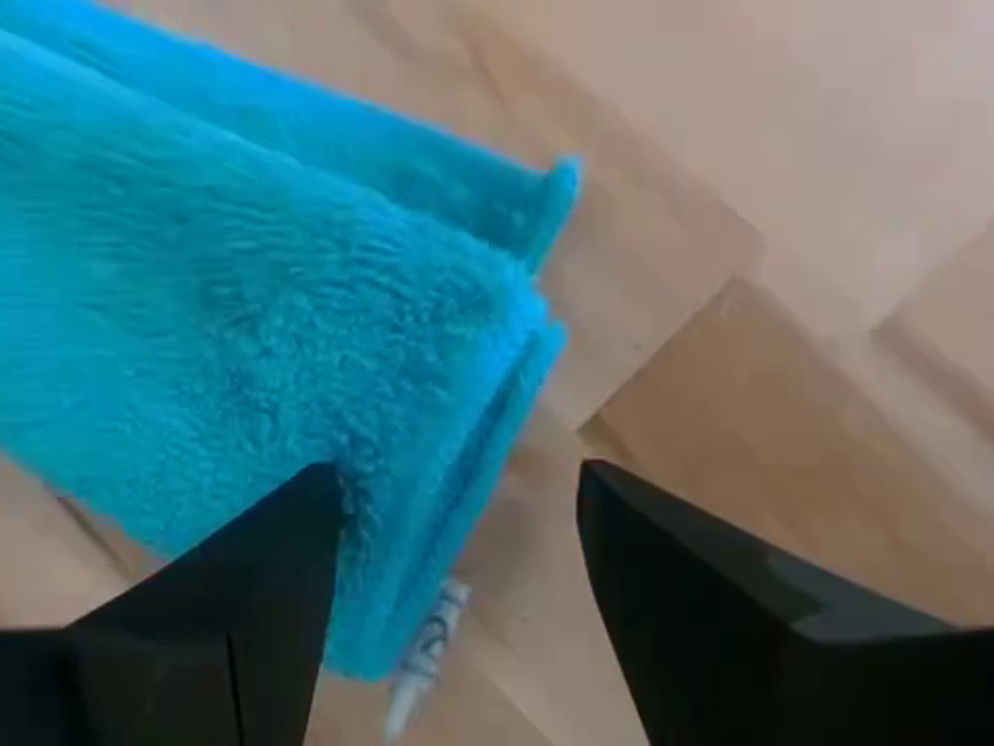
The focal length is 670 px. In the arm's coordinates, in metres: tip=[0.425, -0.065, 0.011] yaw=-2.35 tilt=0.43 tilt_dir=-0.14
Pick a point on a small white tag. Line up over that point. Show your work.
Small white tag: at (431, 630)
Going straight down, the gripper lands at: (466, 489)
Error right in the picture ≈ -0.007 m
Error up in the picture ≈ -0.026 m
Picture right, in the arm's axes = (cos(yaw), sin(yaw)) = (cos(-2.35), sin(-2.35)) = (-0.703, -0.711)
Picture up, in the arm's axes = (-sin(yaw), cos(yaw)) = (0.711, -0.703)
Move = error right · picture right + error up · picture up = -0.007 · (-0.703, -0.711) + (-0.026) · (0.711, -0.703) = (-0.014, 0.023) m
Goal = tip + move = (0.425, -0.065) + (-0.014, 0.023) = (0.411, -0.042) m
Distance to move = √((-0.014)² + 0.023²) = 0.027 m
Lined up before the move (within 0.02 m)? 0.027 ≥ 0.02, so no
